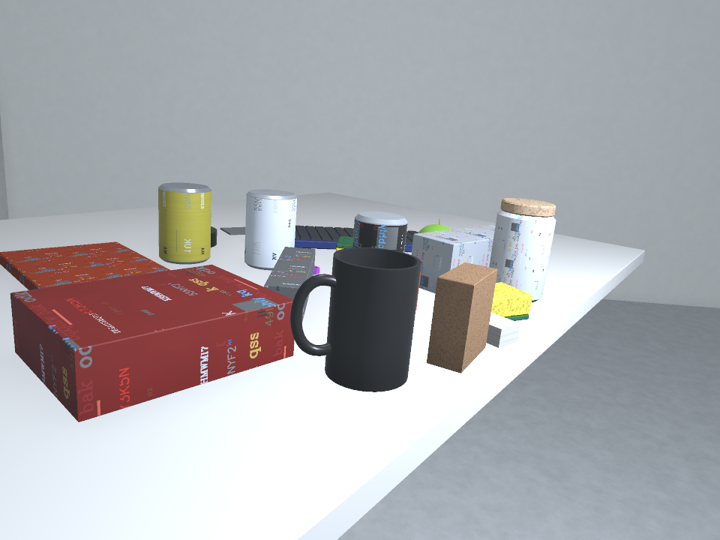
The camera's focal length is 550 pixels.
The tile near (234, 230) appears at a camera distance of 41.0 inches.
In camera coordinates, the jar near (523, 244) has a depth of 28.8 inches.
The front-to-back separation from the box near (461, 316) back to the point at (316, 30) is 121.2 inches.
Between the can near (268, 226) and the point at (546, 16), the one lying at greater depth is the point at (546, 16).
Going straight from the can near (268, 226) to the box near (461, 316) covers 14.7 inches.
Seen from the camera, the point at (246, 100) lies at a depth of 145.5 inches.
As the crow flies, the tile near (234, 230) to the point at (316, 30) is 116.2 inches.
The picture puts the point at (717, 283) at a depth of 161.3 inches.
